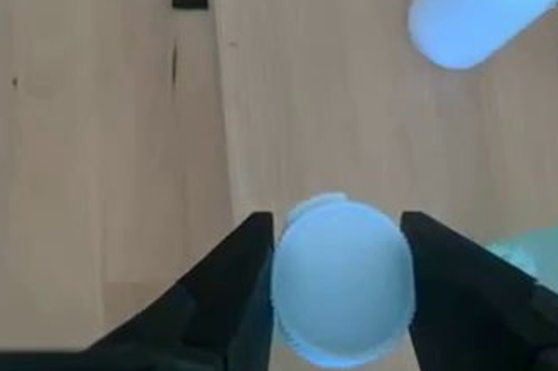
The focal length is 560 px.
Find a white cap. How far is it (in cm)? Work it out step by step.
Position in the image: (341, 269)
Opposite edges: (342, 195), (342, 366)
Apparent size = 366 - 195 = 171 px
Actual size ≈ 2.9 cm
Distance from the camera = focal length × actual size / apparent size = 560 × 2.9 / 171 = 9.5 cm
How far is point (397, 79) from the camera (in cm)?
19.2
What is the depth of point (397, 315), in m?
0.094
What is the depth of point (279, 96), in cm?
17.9
